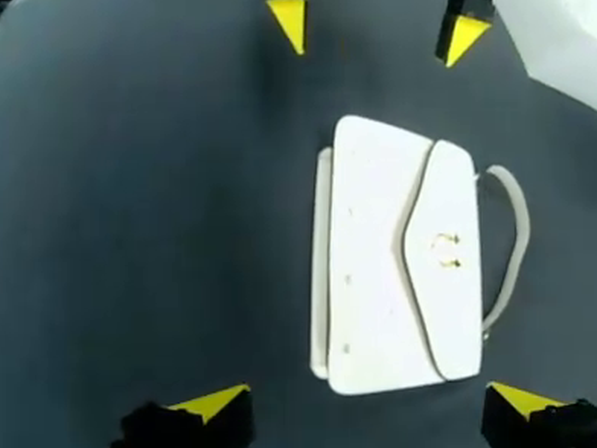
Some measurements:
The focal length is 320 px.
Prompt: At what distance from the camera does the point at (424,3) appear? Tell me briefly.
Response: Somewhere near 38.6 cm.

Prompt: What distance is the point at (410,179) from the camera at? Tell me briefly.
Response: It's roughly 23.4 cm from the lens.

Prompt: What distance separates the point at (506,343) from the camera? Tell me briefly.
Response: Estimated at 26.2 cm.

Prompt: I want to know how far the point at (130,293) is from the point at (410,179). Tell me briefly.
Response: My estimate is 24.4 cm.

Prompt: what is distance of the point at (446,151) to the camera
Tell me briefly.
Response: That's 24.4 cm.

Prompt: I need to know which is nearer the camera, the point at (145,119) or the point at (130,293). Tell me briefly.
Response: That would be the point at (130,293).

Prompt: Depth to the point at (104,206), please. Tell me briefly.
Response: I'd estimate 25.7 cm.

